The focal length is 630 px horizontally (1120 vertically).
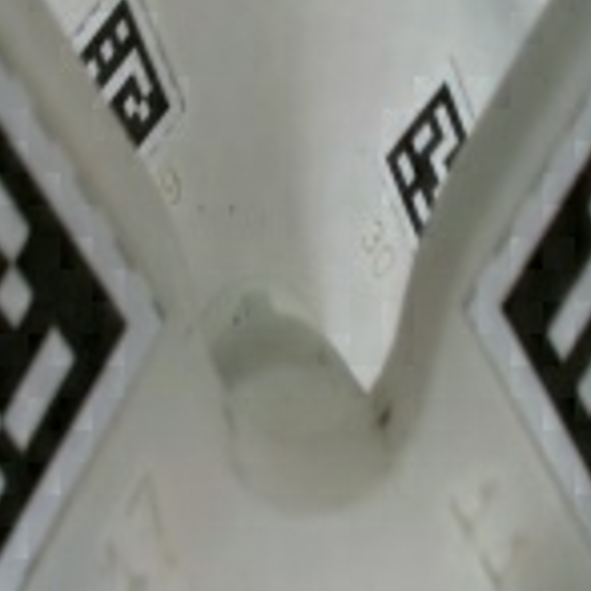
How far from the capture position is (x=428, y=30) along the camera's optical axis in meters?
0.18

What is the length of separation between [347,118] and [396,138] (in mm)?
14

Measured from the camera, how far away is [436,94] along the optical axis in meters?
0.18

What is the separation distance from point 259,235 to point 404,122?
0.168 ft

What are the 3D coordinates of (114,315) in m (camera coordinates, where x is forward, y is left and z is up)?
(0.050, 0.014, -0.001)

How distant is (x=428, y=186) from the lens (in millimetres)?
173

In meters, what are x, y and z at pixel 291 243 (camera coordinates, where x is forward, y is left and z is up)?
(0.150, 0.001, 0.007)

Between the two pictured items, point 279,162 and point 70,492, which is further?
point 279,162

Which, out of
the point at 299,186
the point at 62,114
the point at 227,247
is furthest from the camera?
the point at 299,186

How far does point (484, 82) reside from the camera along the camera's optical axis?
7.04 inches

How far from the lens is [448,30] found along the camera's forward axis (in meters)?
0.18

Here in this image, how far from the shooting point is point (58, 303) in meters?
0.05

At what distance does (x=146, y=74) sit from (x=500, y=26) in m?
0.10

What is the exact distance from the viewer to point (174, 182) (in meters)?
0.15

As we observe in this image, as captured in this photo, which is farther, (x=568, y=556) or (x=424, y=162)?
(x=424, y=162)

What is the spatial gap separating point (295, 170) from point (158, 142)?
0.04 meters

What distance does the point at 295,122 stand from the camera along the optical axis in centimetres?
17.4

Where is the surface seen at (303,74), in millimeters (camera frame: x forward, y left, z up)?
(174, -2, 34)

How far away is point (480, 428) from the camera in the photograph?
0.184 ft

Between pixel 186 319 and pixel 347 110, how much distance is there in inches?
5.06

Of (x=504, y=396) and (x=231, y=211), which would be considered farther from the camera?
(x=231, y=211)

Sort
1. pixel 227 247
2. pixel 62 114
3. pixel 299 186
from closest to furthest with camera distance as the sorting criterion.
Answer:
pixel 62 114, pixel 227 247, pixel 299 186
